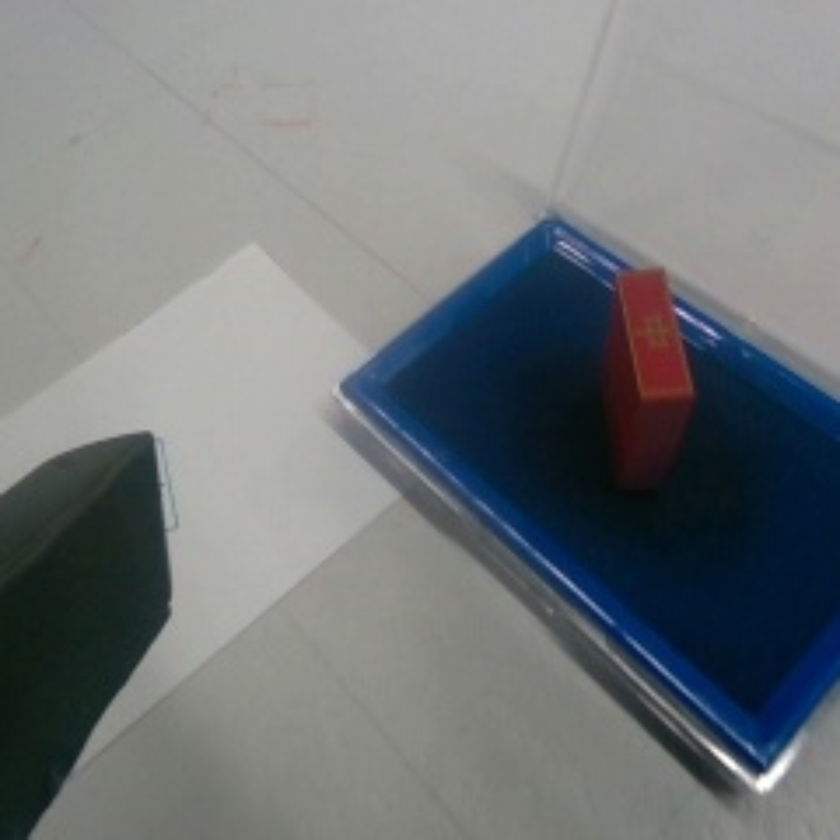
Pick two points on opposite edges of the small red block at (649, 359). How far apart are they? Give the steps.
Real size ≈ 5.0 cm
Edges: (649, 271), (649, 488)
Size in pixels = 488 - 271 = 217 px
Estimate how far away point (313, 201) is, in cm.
26.3
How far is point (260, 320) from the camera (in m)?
0.239
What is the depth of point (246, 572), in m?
0.198
